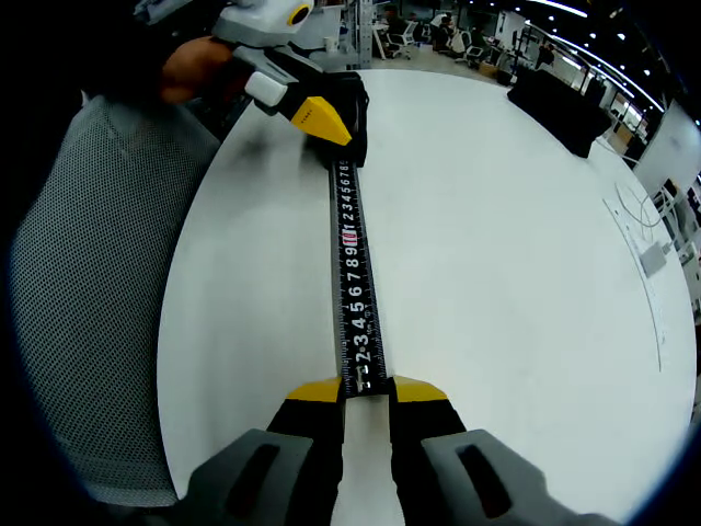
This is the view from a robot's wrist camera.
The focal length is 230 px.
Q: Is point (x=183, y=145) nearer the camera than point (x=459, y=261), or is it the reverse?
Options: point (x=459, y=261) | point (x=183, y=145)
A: point (x=459, y=261)
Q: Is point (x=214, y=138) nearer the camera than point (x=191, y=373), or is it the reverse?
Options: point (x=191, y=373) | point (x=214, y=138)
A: point (x=191, y=373)
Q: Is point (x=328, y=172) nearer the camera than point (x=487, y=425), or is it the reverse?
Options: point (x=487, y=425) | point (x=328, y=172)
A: point (x=487, y=425)
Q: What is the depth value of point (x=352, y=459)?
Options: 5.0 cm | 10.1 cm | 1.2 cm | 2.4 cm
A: 10.1 cm
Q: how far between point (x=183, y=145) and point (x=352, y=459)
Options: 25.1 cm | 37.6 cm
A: 37.6 cm
